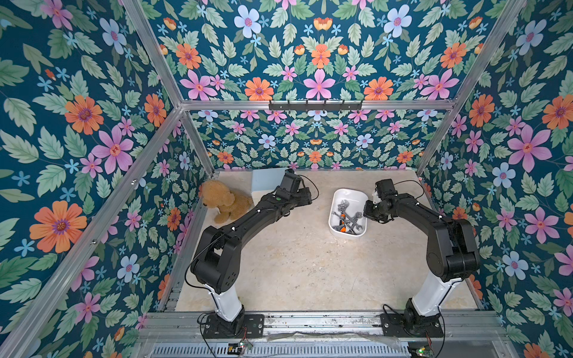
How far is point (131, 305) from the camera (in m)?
0.719
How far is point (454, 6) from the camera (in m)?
0.705
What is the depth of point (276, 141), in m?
1.124
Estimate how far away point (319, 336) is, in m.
0.733
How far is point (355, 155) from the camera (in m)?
1.197
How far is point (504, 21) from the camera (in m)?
0.713
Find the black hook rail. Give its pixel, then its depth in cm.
(288, 107), 94.8 cm
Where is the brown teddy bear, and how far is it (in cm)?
(213, 193), 89.7 cm
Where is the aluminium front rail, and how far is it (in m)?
(451, 334), 0.733 m
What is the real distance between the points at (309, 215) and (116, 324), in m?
0.761
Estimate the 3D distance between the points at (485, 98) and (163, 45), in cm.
120.1
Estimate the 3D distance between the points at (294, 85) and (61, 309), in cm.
96.8
